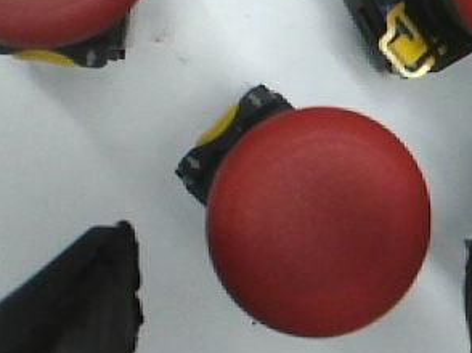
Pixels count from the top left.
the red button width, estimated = 3.7 centimeters
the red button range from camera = 12.9 centimeters
